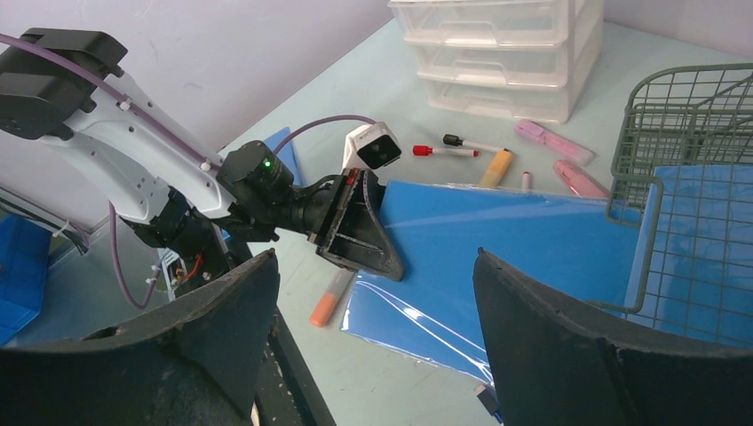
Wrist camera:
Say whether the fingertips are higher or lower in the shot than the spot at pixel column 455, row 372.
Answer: higher
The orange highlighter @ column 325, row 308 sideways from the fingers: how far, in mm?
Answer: 70 left
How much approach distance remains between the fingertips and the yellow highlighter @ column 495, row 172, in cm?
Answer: 29.5
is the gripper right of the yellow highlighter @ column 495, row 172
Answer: no
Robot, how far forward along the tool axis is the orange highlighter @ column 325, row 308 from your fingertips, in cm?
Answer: 14.1
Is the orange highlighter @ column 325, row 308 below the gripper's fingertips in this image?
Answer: yes
